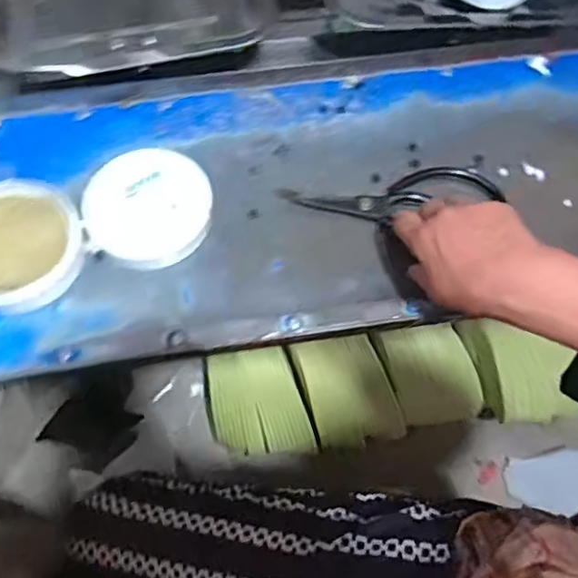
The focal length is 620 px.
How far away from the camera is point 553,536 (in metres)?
0.387

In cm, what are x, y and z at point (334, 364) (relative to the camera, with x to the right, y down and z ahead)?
(7.0, 11.5, 98.1)

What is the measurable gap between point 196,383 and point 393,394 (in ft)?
1.066

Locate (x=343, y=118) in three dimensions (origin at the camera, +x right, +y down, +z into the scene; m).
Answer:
(0.050, -0.159, 0.566)

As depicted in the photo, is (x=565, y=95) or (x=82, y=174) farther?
(x=565, y=95)

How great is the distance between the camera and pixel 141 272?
0.503 meters

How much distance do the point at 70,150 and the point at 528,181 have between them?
0.409 metres

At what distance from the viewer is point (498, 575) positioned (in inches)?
14.89

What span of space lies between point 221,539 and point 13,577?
0.200 m

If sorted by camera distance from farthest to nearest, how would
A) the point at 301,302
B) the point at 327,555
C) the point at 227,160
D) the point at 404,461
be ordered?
the point at 404,461, the point at 227,160, the point at 301,302, the point at 327,555

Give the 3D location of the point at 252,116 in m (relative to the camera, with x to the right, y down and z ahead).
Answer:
(-0.034, -0.160, 0.560)

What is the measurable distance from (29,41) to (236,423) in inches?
24.63

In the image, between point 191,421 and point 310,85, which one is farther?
point 191,421

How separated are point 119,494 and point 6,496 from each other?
550 millimetres

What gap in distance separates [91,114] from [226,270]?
0.667ft

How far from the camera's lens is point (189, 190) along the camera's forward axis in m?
0.504

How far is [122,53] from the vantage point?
21.56 inches

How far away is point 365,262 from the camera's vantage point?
1.655ft

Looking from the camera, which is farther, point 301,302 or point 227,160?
point 227,160

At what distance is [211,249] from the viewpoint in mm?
512

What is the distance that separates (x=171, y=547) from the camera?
47.2 cm

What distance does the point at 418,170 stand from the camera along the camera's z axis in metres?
0.554

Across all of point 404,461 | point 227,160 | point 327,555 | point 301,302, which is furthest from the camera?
point 404,461
